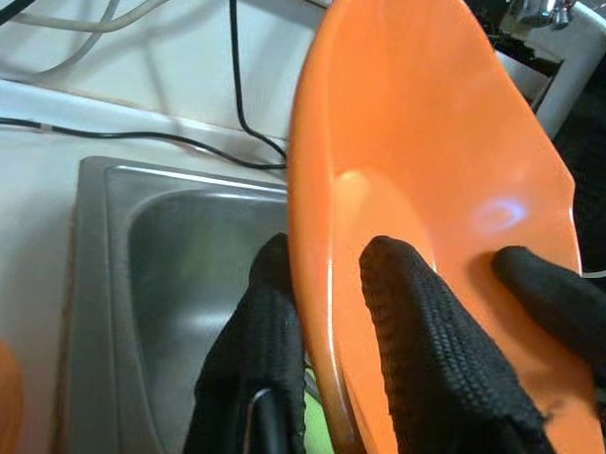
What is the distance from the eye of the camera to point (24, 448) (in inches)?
5.82

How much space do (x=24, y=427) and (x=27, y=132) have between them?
0.328 metres

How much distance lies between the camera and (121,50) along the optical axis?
16.33 inches

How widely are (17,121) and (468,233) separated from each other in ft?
1.332

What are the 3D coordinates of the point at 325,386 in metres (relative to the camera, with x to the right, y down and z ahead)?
(0.004, 0.027, 0.067)

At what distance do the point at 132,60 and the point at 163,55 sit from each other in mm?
33

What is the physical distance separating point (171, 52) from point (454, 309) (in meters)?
0.453

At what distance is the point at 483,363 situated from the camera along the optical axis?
0.060 m

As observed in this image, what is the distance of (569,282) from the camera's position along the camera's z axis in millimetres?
180

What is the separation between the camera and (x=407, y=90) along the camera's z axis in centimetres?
17.0

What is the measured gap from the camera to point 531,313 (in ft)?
0.606

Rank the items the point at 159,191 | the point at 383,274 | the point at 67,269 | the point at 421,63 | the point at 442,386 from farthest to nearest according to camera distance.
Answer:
1. the point at 159,191
2. the point at 67,269
3. the point at 421,63
4. the point at 383,274
5. the point at 442,386

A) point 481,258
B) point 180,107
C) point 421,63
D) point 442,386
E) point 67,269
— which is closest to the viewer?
point 442,386

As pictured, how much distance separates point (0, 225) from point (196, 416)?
26.9cm

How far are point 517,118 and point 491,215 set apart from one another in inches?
1.98

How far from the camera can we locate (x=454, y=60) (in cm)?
17.6

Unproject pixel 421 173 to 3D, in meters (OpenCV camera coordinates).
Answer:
(0.058, -0.026, 0.198)

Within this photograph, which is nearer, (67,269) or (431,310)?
(431,310)

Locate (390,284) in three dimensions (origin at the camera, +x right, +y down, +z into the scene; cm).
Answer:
(1.8, 1.2, 8.0)

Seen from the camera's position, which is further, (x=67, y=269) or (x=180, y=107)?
(x=180, y=107)

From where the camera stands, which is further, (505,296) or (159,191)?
(159,191)

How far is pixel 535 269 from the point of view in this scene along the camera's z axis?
0.608 feet

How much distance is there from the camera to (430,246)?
0.199 meters
